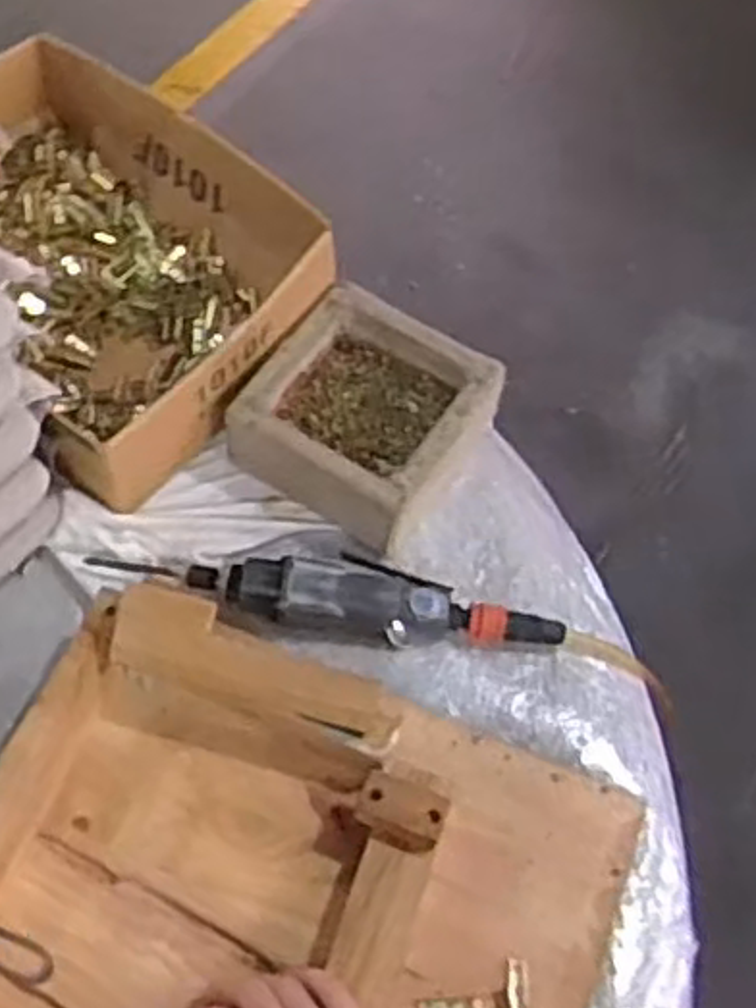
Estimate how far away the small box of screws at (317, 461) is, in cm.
92.8
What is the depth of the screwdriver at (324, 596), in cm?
87.4
